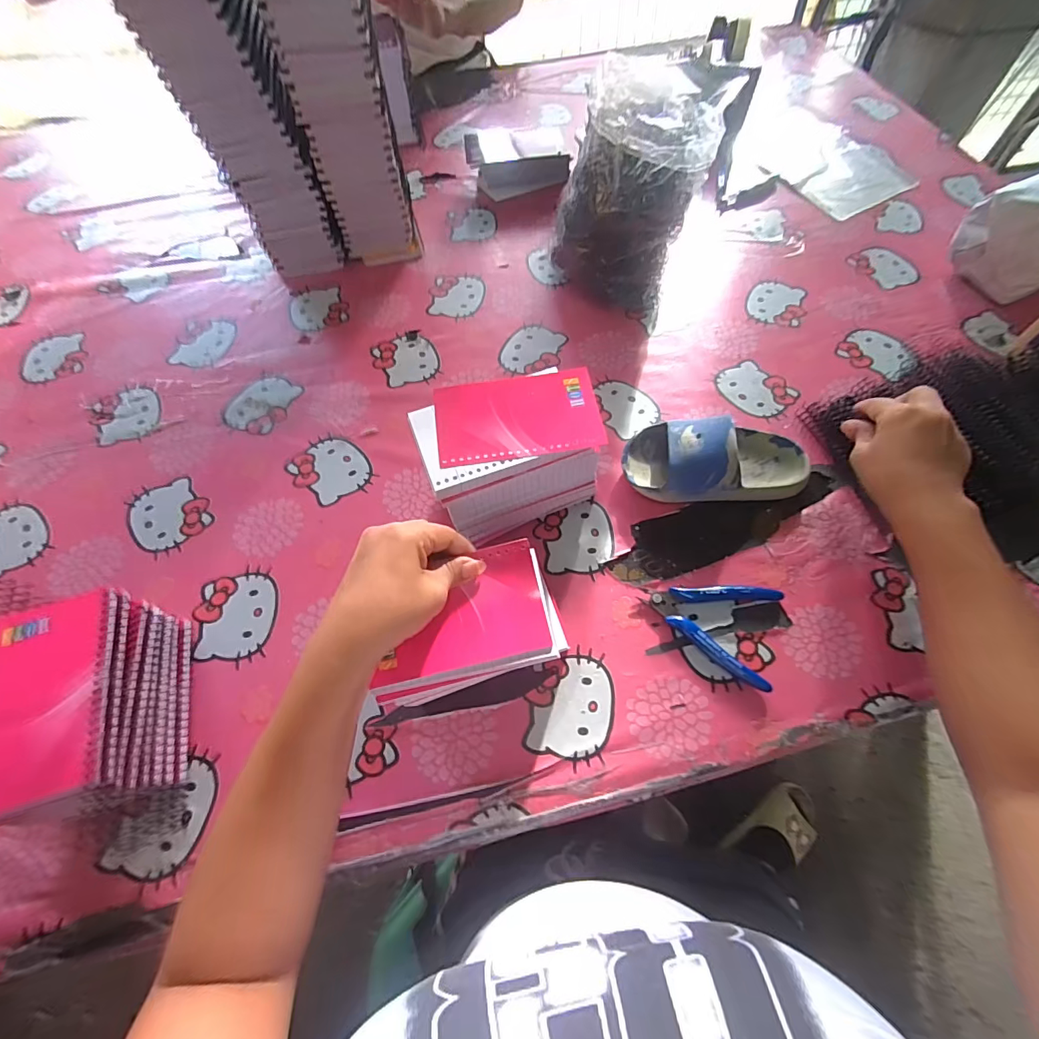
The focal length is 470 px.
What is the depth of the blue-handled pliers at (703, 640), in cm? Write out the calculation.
Opposite edges: (649, 602), (781, 602)
Physical size across the line of sight ≈ 11.5 cm
Size in the image = 781 - 649 = 132 px
Distance = focal length * physical size / size in the image = 470 * 11.5 / 132 = 40.9 cm
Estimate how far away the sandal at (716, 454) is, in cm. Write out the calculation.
Opposite edges: (622, 461), (808, 458)
Physical size across the line of sight ≈ 18.1 cm
Size in the image = sqrt((808 - 622)^2 + (461 - 458)^2) = 186 px
Distance = focal length * physical size / size in the image = 470 * 18.1 / 186 = 45.7 cm
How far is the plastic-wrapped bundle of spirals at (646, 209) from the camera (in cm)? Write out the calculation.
Opposite edges: (669, 64), (603, 305)
Physical size across the line of sight ≈ 28.6 cm
Size in the image = sqrt((669 - 603)^2 + (305 - 64)^2) = 250 px
Distance = focal length * physical size / size in the image = 470 * 28.6 / 250 = 53.8 cm
